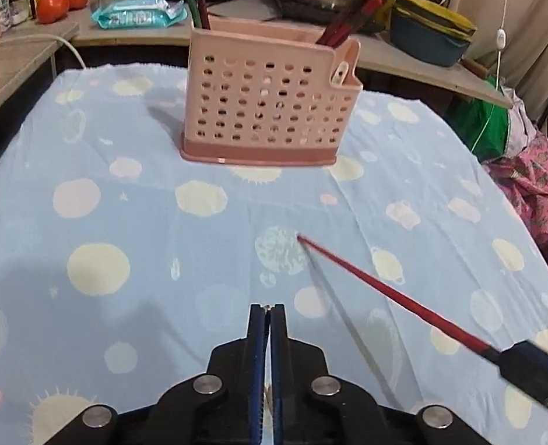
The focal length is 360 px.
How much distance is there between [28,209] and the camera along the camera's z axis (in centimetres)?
28.5

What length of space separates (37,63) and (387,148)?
55.5 cm

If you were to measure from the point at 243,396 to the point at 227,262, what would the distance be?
225 mm

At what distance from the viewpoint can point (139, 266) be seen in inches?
10.90

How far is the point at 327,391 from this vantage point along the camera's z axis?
0.075 metres

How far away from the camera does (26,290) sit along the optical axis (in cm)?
23.4

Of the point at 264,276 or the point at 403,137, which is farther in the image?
the point at 403,137

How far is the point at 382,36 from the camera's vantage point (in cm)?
89.5

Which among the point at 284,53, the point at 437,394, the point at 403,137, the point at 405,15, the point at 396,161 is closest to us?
the point at 437,394

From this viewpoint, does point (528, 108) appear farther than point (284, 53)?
Yes

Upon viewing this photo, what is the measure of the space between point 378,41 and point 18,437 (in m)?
1.026

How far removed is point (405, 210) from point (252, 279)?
8.03 inches

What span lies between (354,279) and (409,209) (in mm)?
136

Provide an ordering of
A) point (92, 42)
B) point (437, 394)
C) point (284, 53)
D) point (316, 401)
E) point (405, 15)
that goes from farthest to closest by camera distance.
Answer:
point (405, 15) > point (92, 42) > point (284, 53) > point (437, 394) > point (316, 401)

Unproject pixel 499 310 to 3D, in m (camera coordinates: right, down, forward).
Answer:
(0.239, 0.093, 0.317)

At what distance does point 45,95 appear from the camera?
1.409 ft

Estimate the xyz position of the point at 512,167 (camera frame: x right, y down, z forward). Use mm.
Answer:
(758, -173, 947)

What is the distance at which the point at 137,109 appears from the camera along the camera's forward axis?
42.8 cm

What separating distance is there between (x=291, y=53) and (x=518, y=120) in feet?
3.423

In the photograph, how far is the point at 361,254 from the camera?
0.334m

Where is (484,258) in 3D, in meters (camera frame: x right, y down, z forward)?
(0.244, 0.042, 0.363)

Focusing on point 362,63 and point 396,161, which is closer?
point 396,161

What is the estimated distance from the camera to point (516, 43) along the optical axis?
1045mm
